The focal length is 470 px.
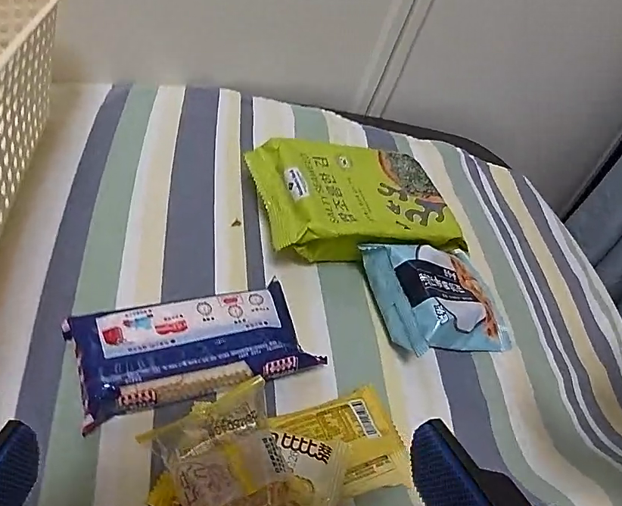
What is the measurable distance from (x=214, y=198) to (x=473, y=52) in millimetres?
320

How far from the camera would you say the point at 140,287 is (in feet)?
0.774

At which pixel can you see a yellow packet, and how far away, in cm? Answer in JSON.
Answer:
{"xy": [356, 443], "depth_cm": 21.0}

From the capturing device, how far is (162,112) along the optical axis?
34.5 centimetres

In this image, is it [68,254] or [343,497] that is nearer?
[343,497]

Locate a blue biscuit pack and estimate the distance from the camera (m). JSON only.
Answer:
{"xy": [183, 350], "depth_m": 0.198}

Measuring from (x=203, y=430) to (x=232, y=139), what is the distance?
0.243 metres

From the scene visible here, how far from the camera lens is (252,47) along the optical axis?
371 millimetres

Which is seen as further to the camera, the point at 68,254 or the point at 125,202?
the point at 125,202

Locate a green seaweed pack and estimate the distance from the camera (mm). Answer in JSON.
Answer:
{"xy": [350, 201], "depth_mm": 289}

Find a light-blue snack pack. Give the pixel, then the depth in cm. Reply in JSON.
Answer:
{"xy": [440, 299], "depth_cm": 26.0}

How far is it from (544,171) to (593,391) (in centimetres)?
38.6

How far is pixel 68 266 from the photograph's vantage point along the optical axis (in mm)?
226

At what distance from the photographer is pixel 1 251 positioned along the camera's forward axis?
0.213 metres

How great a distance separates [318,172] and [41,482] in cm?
23.4

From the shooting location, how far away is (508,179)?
1.567 feet

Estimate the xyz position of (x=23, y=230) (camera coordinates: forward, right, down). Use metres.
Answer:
(0.228, -0.161, -0.016)

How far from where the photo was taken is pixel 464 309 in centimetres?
26.8

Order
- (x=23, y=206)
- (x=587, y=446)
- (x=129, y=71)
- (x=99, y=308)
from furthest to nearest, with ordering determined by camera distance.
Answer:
(x=129, y=71) > (x=587, y=446) > (x=23, y=206) > (x=99, y=308)

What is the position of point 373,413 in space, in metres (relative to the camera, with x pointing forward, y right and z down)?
(0.228, 0.034, 0.080)

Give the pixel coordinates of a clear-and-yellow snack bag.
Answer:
(255, 479)

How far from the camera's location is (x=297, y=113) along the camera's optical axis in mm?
395
